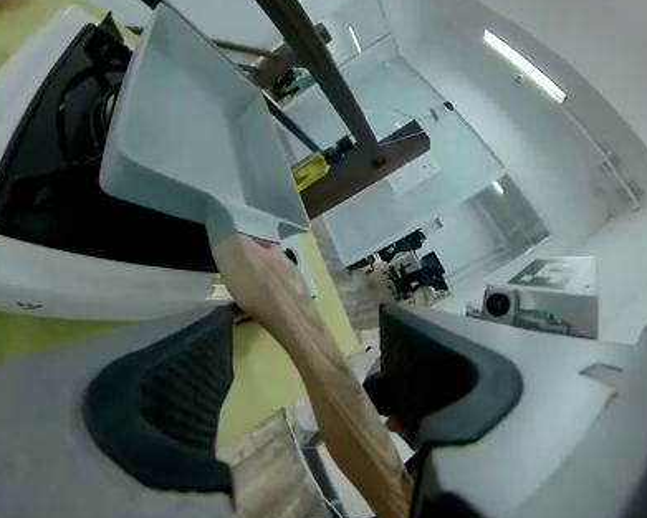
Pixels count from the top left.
Q1. Depth of point (439, 28) from the viewer? [m] A rough figure will do. Digits only.
A1. 2.4

Q2. Depth of point (419, 174) from the viewer? [m] A rough figure will do. Digits only.
A2. 3.0

Q3. Depth of point (488, 257) from the viewer? [m] A rough figure will do. Digits only.
A3. 5.6

